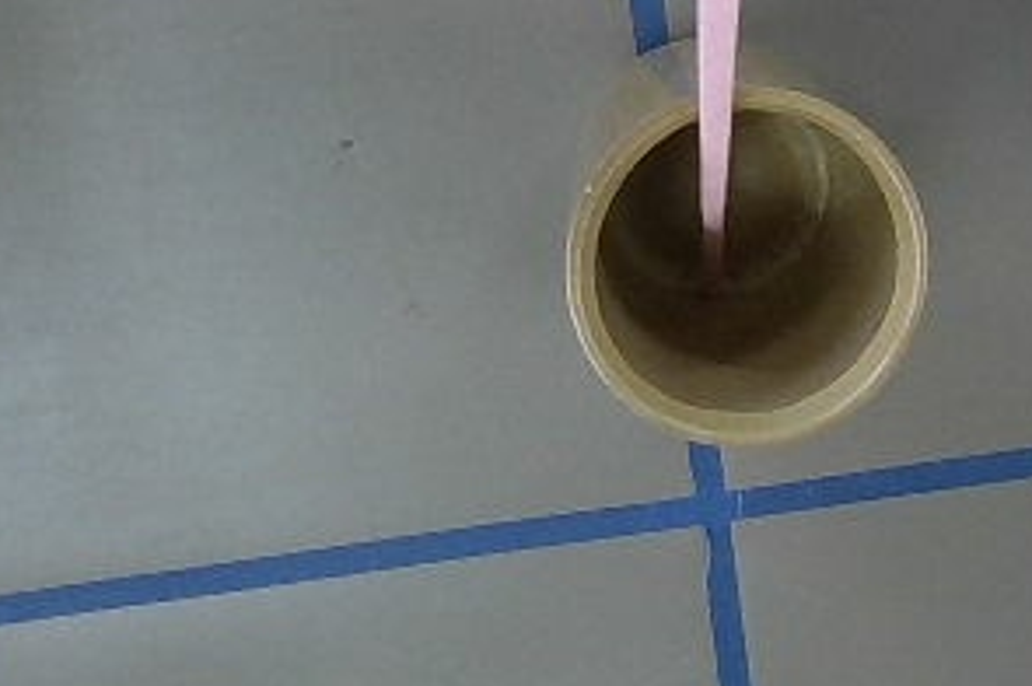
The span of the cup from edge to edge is 8 centimeters.
